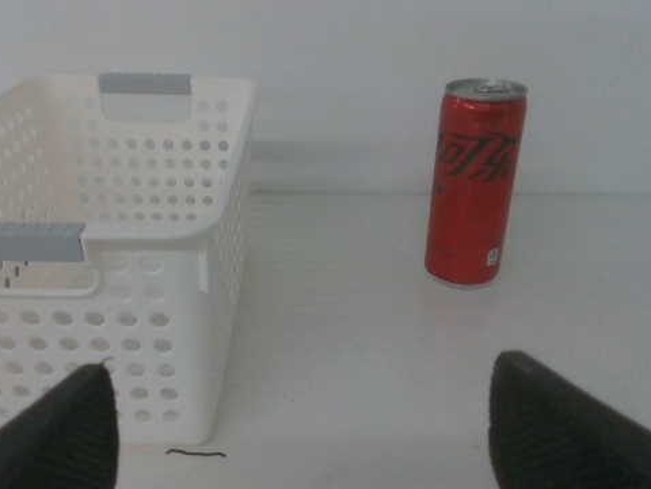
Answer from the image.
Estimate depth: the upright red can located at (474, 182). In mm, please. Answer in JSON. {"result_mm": 421}
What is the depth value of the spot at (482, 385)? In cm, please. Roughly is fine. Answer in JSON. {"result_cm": 38}
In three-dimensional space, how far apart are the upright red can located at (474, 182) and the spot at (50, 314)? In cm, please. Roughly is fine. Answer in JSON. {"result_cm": 28}
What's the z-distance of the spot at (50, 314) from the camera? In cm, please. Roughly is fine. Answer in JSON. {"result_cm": 28}
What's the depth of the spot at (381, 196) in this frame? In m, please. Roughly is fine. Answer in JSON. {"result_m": 0.62}
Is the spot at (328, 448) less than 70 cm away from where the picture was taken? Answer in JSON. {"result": true}
